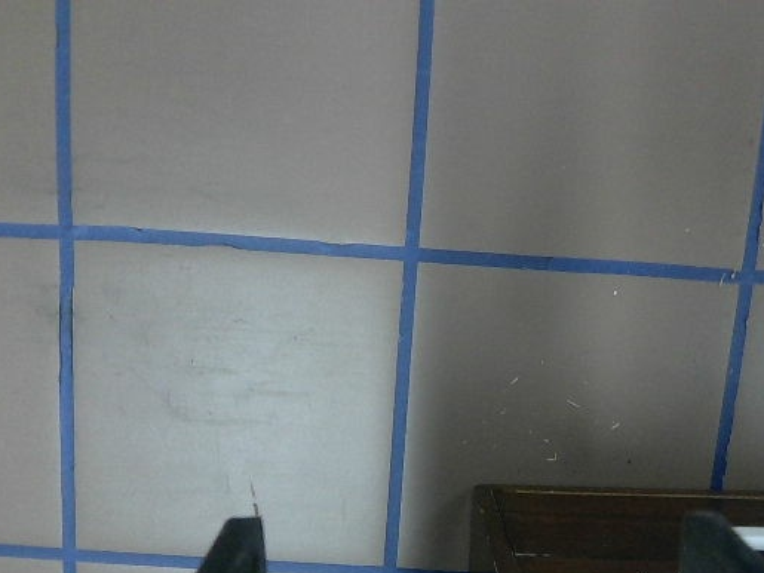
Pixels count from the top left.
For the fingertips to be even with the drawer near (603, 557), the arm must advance 23.2 cm.
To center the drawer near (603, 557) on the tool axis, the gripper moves 9.0 cm to the right and 13.2 cm down.
